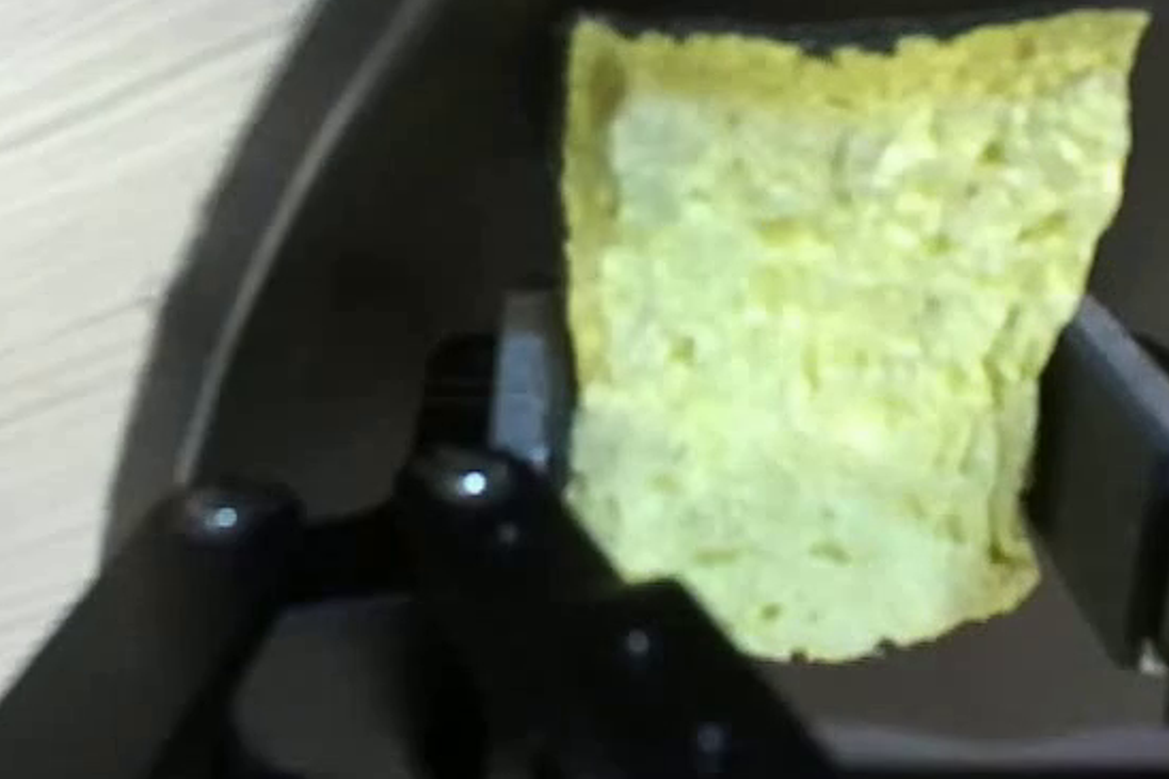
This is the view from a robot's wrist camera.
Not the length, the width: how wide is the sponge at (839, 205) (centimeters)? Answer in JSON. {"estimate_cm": 4.5}
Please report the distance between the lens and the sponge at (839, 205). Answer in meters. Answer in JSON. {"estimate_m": 0.138}
